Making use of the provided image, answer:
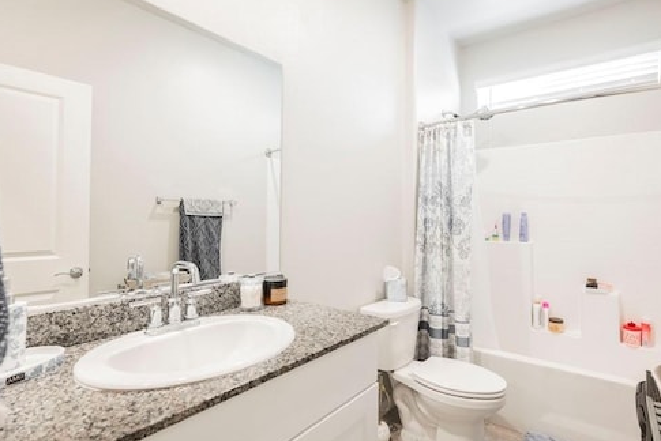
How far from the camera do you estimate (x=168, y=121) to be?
119cm

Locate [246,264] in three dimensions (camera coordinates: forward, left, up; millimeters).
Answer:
(1398, 314, -168)

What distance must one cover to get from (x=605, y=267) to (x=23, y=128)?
2.82 meters

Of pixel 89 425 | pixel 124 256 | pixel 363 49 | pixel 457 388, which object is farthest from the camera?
pixel 363 49

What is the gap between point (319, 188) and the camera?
1.65 metres

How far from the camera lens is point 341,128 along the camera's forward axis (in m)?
1.77

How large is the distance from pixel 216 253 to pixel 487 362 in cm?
177

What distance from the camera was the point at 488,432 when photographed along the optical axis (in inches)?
77.8

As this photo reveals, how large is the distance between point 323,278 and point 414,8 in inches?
71.6

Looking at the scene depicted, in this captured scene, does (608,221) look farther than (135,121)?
Yes

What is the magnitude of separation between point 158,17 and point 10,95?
48 cm

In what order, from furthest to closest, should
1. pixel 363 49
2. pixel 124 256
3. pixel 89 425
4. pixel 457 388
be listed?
pixel 363 49 → pixel 457 388 → pixel 124 256 → pixel 89 425

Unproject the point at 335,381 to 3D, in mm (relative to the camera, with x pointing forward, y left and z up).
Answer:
(1040, -22, -468)

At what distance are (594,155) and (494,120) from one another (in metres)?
0.74

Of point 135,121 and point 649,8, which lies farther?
point 649,8

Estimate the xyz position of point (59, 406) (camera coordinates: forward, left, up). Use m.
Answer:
(0.70, 0.48, -0.33)

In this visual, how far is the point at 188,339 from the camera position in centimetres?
109

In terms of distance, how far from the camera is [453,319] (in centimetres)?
207

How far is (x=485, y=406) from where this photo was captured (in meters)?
1.53

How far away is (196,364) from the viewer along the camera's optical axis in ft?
3.53

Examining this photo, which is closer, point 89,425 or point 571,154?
point 89,425

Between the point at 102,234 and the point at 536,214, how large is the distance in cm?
245

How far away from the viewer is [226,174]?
4.42 feet
